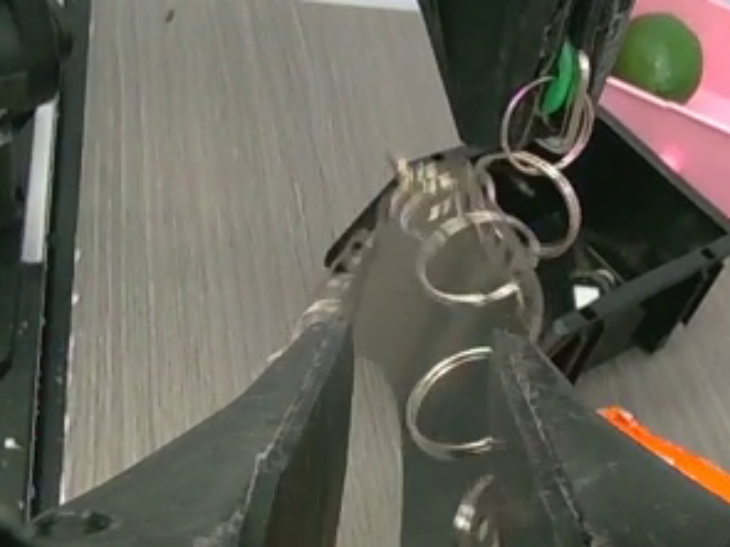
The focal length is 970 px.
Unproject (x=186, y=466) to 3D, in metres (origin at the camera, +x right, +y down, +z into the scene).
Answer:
(-0.016, 0.018, 0.092)

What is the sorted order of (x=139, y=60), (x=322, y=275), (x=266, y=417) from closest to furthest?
(x=266, y=417) < (x=322, y=275) < (x=139, y=60)

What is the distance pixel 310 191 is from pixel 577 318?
0.648 feet

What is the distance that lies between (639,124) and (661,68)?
82 mm

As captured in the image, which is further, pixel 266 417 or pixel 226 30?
pixel 226 30

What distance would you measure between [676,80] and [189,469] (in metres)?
0.603

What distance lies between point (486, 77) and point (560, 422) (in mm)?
82

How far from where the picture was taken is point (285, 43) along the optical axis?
65.6 cm

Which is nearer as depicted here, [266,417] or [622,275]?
[266,417]

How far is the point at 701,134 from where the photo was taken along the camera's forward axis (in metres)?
0.558

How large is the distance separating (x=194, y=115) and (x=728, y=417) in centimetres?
35.0

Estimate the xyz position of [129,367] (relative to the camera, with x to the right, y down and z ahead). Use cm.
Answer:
(-10.7, 4.3, 45.5)

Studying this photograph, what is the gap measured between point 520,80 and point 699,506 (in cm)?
9.8

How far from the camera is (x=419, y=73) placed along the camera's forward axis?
661 millimetres

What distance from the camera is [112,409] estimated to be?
0.438 metres

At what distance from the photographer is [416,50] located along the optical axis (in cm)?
68.0

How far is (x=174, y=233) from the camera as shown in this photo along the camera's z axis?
51.6 cm

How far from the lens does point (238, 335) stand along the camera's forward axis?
0.479 metres

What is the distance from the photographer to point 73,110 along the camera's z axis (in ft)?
1.867

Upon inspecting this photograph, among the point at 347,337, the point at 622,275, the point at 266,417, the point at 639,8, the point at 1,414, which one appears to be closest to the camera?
the point at 266,417

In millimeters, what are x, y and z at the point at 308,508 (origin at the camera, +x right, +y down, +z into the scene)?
(-6, 24, 101)

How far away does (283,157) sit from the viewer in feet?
1.885
